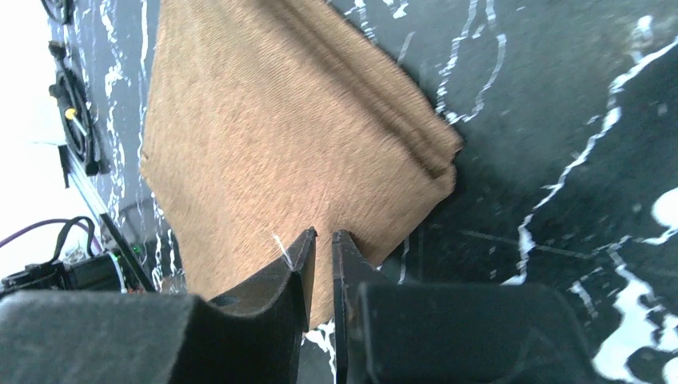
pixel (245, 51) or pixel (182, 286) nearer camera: pixel (245, 51)
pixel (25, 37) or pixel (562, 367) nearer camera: pixel (562, 367)
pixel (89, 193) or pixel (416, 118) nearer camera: pixel (416, 118)
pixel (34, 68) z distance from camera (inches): 20.7
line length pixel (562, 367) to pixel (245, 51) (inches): 7.3
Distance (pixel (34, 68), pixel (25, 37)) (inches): 1.8
